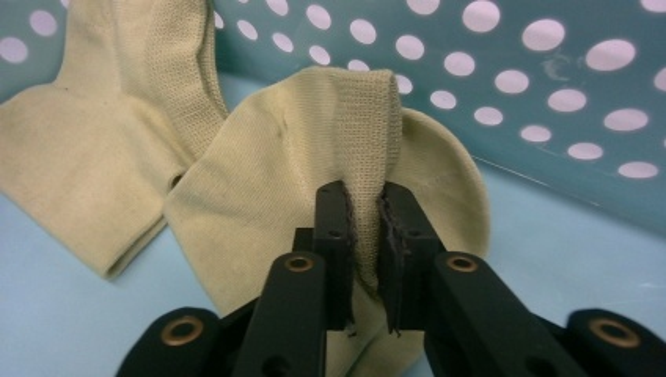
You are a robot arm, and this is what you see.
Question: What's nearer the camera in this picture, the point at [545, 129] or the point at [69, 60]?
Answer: That would be the point at [545, 129].

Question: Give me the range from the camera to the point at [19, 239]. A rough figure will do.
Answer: Around 117 mm.

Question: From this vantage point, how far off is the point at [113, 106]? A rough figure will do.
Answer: Around 125 mm.

